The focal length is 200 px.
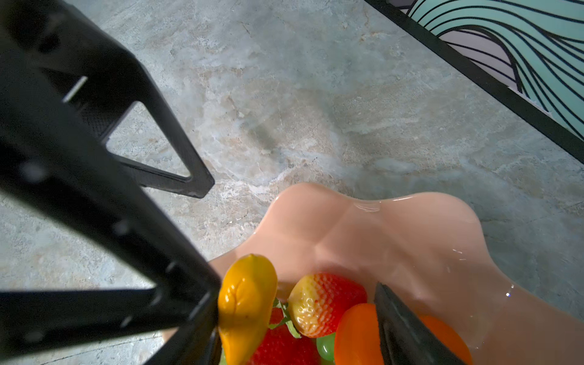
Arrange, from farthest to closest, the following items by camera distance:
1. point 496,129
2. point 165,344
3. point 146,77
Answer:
point 496,129 > point 146,77 > point 165,344

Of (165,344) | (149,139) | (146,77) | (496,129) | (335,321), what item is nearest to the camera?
(165,344)

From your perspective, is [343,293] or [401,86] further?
[401,86]

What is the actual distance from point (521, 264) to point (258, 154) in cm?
24.8

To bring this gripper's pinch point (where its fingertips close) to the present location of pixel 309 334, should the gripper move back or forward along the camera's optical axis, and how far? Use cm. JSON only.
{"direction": "forward", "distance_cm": 4.2}

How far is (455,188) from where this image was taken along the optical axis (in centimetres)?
19.1

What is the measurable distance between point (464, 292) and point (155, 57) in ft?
1.303

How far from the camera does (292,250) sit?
162 mm

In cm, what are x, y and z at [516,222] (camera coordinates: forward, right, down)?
(17.9, 19.2, 3.4)

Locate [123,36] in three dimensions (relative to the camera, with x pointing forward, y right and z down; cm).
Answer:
(29.0, -24.7, -19.1)

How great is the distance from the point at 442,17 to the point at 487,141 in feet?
0.495

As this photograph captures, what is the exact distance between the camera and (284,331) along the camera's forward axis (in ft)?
0.462

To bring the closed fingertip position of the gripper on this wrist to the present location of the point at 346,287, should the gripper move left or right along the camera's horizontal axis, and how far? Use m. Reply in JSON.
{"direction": "right", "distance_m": 0.034}

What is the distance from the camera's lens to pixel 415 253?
14.8cm

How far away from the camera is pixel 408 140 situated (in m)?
0.208

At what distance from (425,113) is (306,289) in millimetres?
201

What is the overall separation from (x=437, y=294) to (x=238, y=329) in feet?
0.456

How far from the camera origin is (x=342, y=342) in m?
0.117

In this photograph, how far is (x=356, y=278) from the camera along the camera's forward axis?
0.531ft

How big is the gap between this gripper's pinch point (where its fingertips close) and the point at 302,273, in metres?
0.071

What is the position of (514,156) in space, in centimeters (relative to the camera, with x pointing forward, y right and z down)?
(19.6, 20.8, -2.2)

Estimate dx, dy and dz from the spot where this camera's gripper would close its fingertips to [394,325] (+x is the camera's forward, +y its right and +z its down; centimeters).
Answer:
(-2.0, 3.5, -0.1)

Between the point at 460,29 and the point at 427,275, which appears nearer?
the point at 427,275

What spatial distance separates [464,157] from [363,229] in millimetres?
131

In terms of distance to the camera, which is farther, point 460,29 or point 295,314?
point 460,29

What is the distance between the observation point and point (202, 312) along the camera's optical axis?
0.080m

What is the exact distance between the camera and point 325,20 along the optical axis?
0.263m
